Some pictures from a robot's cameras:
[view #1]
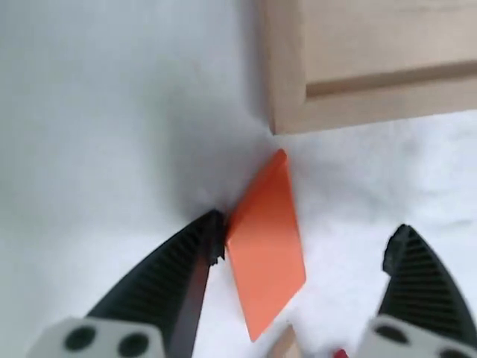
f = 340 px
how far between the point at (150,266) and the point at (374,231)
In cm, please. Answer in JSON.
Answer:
{"answer_cm": 9.2}
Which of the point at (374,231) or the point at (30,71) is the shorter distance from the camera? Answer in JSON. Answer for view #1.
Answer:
{"answer": "point at (30,71)"}
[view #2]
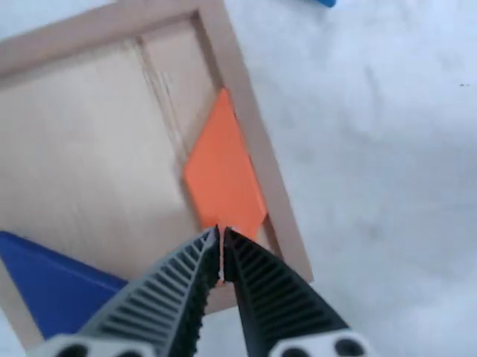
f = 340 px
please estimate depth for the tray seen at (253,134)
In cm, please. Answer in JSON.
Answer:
{"answer_cm": 11.5}
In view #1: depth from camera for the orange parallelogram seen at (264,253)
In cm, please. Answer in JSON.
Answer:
{"answer_cm": 12.4}
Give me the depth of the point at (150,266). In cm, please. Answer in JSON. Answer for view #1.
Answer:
{"answer_cm": 9.7}
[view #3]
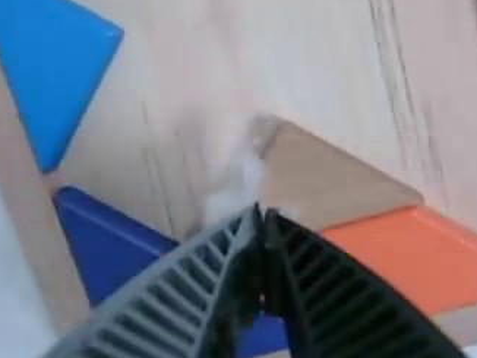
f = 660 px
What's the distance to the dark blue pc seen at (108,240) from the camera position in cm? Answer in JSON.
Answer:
{"answer_cm": 13.6}
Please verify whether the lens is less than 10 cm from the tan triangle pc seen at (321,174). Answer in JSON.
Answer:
{"answer": false}
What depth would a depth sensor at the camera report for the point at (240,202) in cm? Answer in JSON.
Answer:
{"answer_cm": 13.9}
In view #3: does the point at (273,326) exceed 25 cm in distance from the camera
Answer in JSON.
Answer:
{"answer": false}
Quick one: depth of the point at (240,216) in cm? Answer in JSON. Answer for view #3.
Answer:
{"answer_cm": 12.7}
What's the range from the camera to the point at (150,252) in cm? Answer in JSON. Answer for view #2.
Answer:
{"answer_cm": 12.7}
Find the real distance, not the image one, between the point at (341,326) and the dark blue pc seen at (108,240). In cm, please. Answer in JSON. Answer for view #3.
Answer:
{"answer_cm": 5.5}
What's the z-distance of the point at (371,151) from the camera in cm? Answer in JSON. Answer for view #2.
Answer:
{"answer_cm": 12.1}
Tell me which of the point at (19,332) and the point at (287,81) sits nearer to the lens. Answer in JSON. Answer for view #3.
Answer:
{"answer": "point at (287,81)"}
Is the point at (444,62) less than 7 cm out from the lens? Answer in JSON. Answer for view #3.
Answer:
{"answer": false}
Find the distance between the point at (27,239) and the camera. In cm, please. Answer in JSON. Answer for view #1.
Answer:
{"answer_cm": 11.3}
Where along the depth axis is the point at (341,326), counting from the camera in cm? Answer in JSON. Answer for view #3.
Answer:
{"answer_cm": 10.1}
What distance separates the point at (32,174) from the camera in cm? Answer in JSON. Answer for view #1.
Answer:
{"answer_cm": 10.6}
